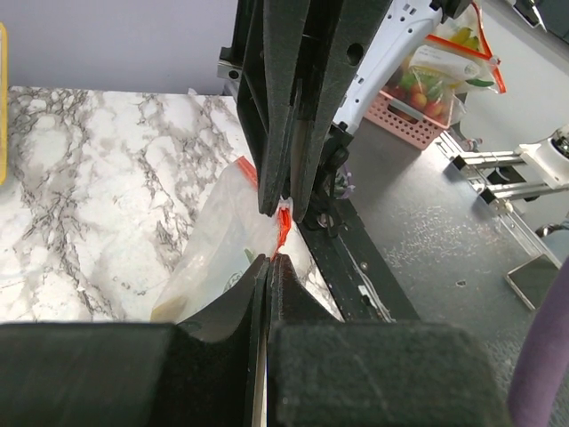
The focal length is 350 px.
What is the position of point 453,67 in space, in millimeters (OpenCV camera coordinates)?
(343, -312, 713)

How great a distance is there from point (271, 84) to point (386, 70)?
0.380 m

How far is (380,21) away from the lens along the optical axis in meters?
0.151

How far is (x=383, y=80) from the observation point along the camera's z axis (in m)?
0.484

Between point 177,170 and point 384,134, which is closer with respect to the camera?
point 177,170

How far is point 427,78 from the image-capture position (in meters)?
0.753

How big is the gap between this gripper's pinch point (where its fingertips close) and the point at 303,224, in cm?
42.3

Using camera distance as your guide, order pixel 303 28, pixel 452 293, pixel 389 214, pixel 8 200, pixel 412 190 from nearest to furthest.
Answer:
pixel 303 28
pixel 8 200
pixel 452 293
pixel 389 214
pixel 412 190

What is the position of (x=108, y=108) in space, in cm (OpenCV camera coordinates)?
(-30.2, -18.4, 58.4)

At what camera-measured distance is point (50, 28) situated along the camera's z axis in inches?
20.96

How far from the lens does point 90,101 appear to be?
58.0 centimetres

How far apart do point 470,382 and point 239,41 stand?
7.96 inches

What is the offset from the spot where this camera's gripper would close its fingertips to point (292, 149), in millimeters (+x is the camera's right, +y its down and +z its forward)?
(10, -52, 21)

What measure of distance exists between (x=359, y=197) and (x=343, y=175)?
5.6cm

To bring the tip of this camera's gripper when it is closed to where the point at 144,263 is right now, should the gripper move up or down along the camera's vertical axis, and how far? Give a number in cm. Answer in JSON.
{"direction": "down", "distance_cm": 3.9}

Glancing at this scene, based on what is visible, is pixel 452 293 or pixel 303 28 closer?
pixel 303 28

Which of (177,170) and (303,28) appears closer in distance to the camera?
(303,28)

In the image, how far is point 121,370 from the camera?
30 mm

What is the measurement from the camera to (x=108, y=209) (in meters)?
0.469

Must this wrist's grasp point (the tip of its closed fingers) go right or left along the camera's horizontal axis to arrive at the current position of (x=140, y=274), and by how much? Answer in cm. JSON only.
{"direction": "left", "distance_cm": 17.6}

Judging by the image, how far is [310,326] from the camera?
3.3cm

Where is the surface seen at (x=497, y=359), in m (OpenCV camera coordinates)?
(0.326, 0.220, 0.537)

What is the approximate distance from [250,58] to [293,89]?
3.6 cm

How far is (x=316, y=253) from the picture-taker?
0.543 metres

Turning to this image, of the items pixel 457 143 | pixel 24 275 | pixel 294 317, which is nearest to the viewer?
pixel 294 317

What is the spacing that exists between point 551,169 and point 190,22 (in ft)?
3.204

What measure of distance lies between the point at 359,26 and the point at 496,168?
924 millimetres
